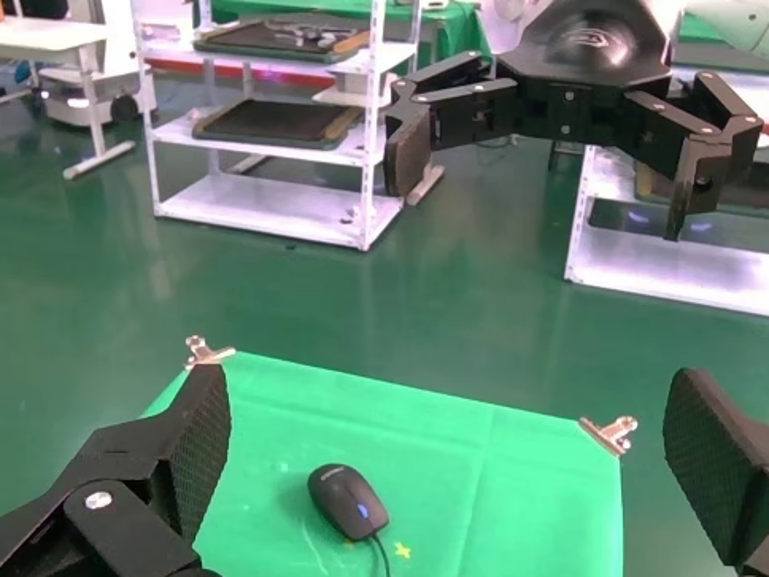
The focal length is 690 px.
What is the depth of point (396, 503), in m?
0.750
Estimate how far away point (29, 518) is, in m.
0.104
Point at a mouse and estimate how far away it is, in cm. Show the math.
Position in the image: (345, 496)
Endpoints: (322, 466), (371, 535)
Apparent span = √((371 − 322)² + (535 − 466)²) = 85 px
Real span ≈ 9.2 cm
Distance = focal length × real span / apparent span = 690 × 9.2 / 85 = 74.7 cm
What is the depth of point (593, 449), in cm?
84.5
